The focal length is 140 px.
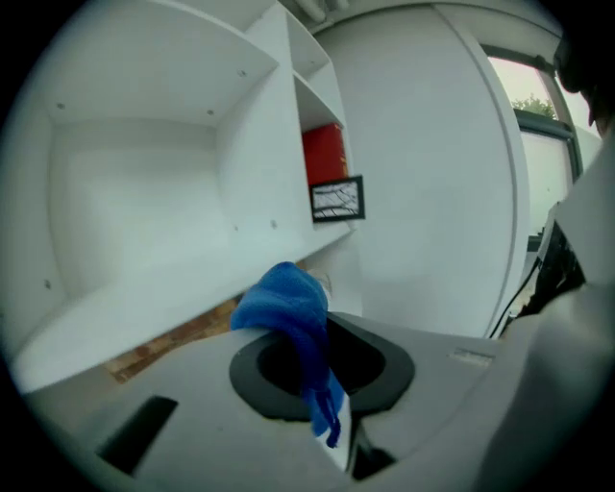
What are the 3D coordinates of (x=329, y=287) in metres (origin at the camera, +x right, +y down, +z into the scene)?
(0.078, 0.185, 0.602)

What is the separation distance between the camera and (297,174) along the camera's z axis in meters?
0.204

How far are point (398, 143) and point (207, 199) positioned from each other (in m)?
0.628

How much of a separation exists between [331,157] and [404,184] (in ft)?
0.939

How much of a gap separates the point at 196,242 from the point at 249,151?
0.761 feet

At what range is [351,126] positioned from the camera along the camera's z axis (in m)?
0.482

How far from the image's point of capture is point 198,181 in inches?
10.82

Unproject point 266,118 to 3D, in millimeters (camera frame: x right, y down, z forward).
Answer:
(-75, -213, 196)

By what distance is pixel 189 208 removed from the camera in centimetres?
26.7

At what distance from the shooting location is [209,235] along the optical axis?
1.016 feet

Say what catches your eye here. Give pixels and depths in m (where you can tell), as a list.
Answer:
- blue cloth [291,312]: 0.084 m
- bare shelf board [163,293]
- red box [324,154]: 0.370 m

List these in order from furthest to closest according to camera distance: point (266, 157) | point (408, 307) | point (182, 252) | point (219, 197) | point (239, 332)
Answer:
point (408, 307) > point (219, 197) > point (182, 252) > point (266, 157) > point (239, 332)

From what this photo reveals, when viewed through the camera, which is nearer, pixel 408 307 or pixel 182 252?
pixel 182 252

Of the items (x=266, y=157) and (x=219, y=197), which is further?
(x=219, y=197)

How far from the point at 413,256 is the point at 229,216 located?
23.73 inches

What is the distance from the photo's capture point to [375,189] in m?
0.503

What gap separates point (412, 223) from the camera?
45.2cm

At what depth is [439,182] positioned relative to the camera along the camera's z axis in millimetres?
378
